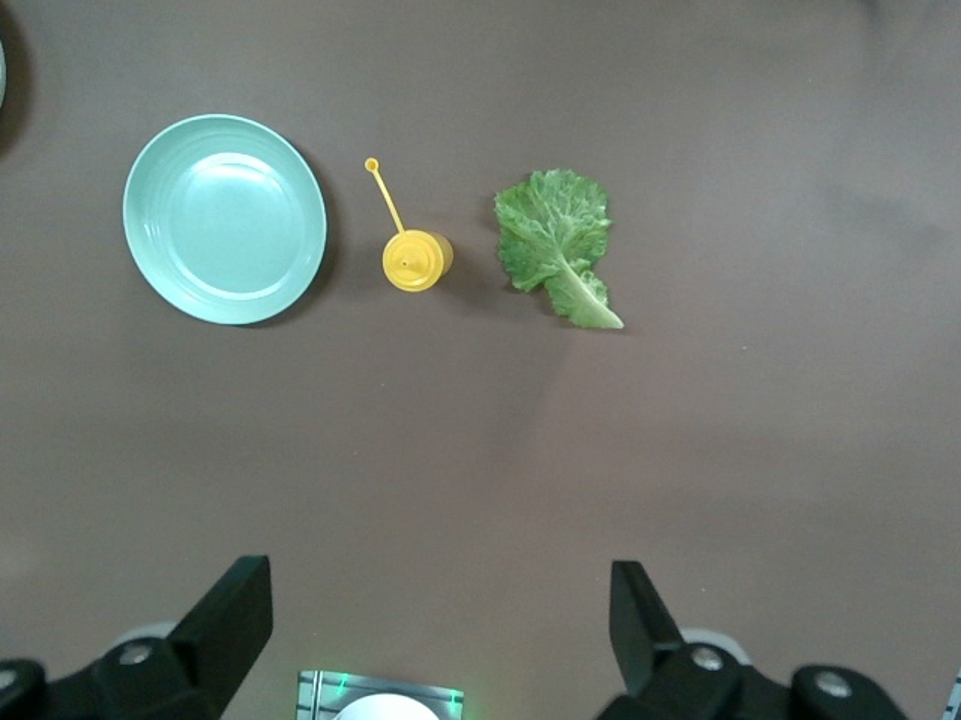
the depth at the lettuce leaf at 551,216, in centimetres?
56.5 centimetres, roughly.
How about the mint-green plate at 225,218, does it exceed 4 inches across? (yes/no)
yes
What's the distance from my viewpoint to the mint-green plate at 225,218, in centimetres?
About 57.6 centimetres from the camera.
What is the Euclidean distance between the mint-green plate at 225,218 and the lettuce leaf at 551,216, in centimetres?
They're about 32.3 centimetres apart.
